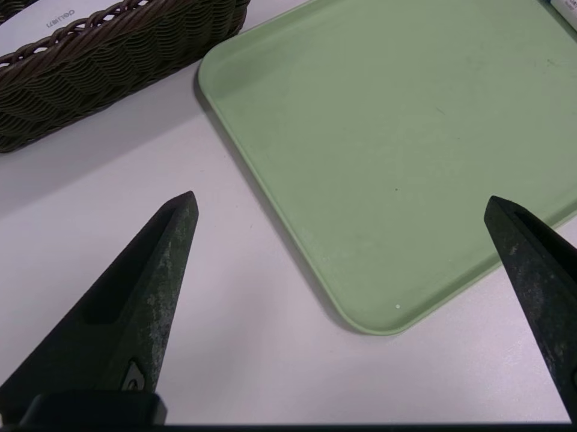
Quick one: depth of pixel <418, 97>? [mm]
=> That's 317 millimeters.
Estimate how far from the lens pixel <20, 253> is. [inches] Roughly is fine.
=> It's 12 inches away.
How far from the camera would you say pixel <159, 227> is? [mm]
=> 102 millimeters from the camera.
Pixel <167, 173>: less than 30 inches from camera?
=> Yes.
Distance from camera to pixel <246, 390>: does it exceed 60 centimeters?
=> No.
